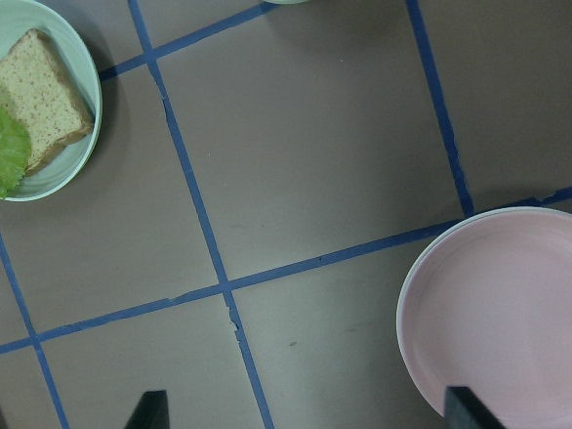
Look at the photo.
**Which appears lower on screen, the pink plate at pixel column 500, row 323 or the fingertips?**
the fingertips

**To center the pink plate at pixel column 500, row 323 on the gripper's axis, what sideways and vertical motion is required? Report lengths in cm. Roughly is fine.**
right 19; down 5

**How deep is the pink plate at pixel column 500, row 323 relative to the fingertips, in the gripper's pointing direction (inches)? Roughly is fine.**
10

